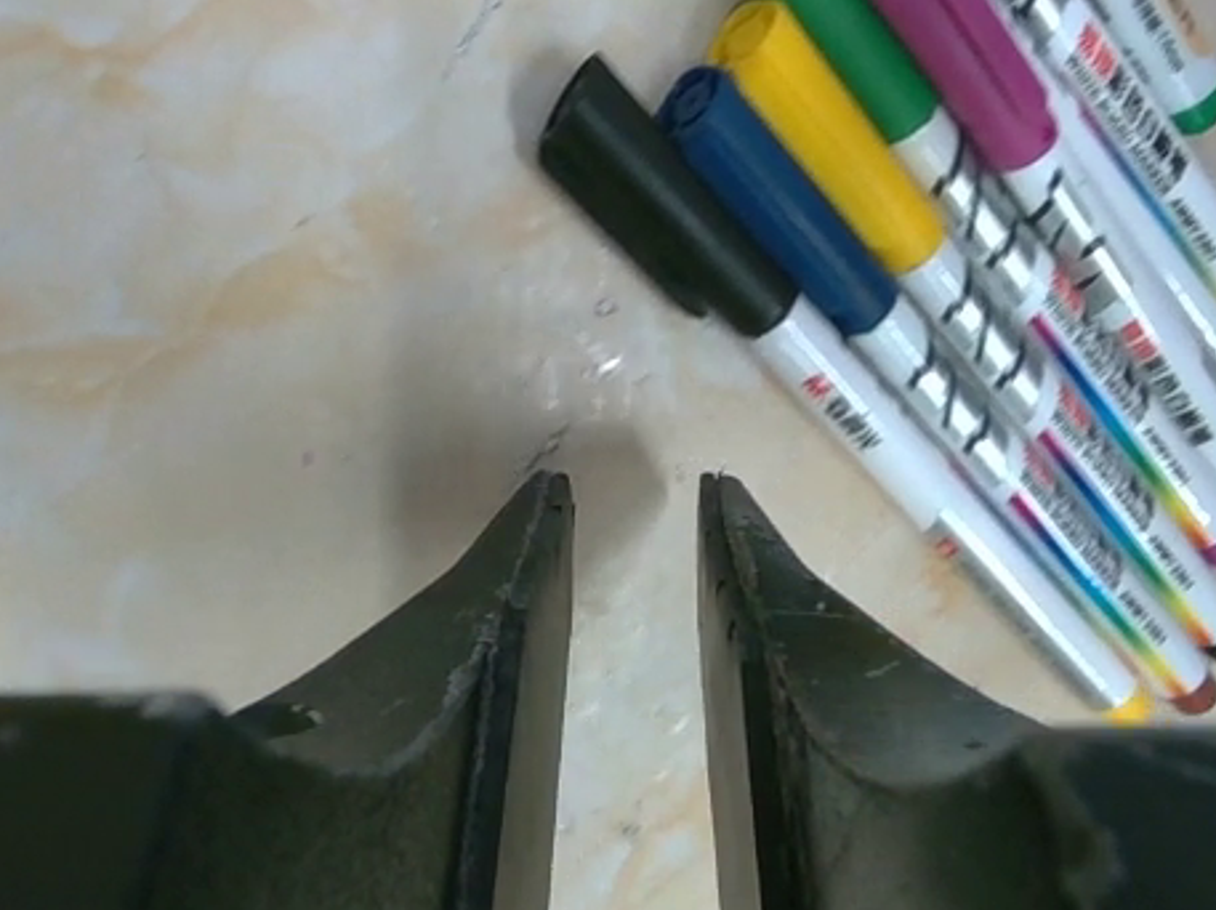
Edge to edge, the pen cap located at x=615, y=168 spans 0.5 in.
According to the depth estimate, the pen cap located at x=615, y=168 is 5.6 in from the camera.
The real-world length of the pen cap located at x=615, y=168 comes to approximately 1.6 in.
